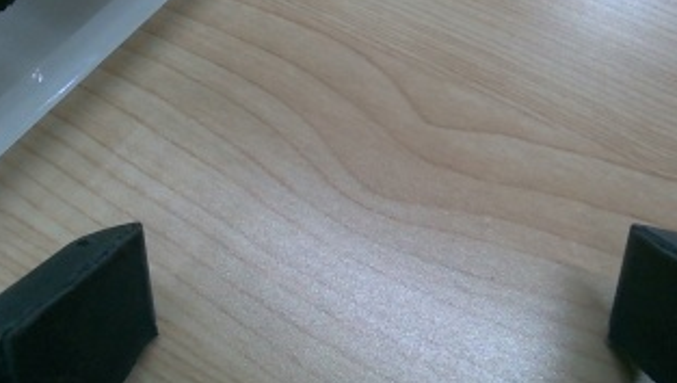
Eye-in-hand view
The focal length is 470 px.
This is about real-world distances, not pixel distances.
Pixel 621,18 lies at a distance from pixel 543,128 of about 50 mm.
Measured from the camera, pixel 613,109 is 140 mm away.
A string stretched from pixel 293,5 to pixel 405,33 would measure 38 mm.
The range from the camera to pixel 392,230 is 127 mm.
Along the camera's viewing axis, pixel 293,5 is 158 mm out.
